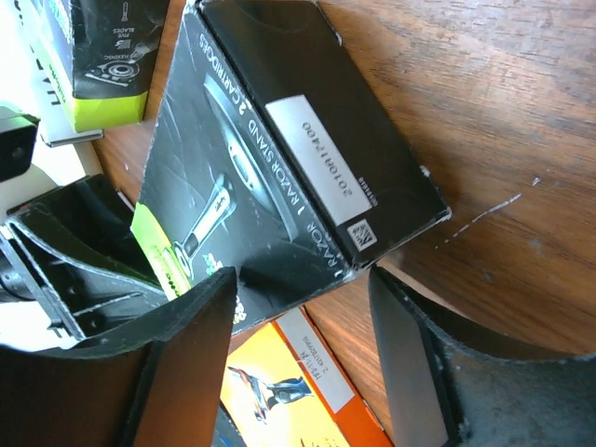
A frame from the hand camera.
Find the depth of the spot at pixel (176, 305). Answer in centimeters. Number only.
9.9

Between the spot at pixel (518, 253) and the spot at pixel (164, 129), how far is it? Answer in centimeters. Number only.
14.4

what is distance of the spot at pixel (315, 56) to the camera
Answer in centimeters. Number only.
12.5

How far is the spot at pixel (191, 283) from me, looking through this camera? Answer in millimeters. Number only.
194

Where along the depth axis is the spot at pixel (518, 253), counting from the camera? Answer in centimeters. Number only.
11.7

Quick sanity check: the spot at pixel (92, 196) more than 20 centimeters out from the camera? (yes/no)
yes

